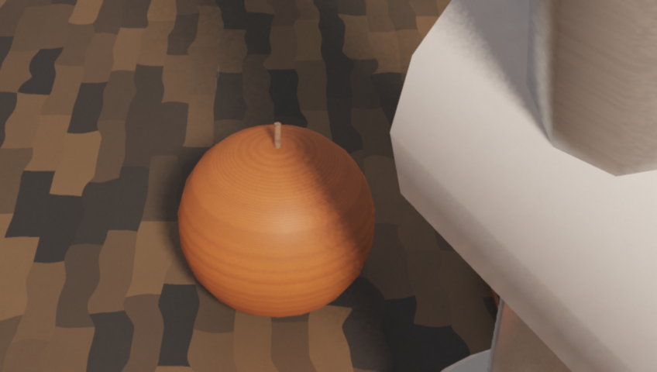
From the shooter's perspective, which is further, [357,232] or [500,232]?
[357,232]

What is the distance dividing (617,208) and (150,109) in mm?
368

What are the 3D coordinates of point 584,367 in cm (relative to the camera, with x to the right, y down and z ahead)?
(5.6, 4.0, 23.0)

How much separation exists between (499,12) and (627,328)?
81mm

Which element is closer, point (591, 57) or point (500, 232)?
point (591, 57)

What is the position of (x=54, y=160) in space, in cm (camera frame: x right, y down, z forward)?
(-13.2, -1.2, 50.7)

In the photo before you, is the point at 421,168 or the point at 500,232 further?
the point at 421,168

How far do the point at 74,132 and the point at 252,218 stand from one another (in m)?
0.179

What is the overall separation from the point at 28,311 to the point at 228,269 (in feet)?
0.308

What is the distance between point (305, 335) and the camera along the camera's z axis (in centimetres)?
41.9

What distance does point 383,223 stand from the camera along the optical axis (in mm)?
477

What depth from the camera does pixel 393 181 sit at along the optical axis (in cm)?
50.2

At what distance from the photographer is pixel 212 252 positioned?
390 millimetres

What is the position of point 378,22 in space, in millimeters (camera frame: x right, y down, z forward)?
(30, -97, 627)

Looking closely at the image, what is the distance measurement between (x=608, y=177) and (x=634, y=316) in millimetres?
28

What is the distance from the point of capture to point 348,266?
39.9cm

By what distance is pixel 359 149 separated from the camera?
52.2 cm

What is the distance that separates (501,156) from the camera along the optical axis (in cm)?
23.6

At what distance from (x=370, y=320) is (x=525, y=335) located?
0.167 metres

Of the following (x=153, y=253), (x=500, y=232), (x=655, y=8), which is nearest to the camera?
(x=655, y=8)

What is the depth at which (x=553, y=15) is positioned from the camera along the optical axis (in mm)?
208

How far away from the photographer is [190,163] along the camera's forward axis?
50.8cm

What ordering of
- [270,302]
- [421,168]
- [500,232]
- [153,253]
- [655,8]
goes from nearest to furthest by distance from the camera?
[655,8] → [500,232] → [421,168] → [270,302] → [153,253]
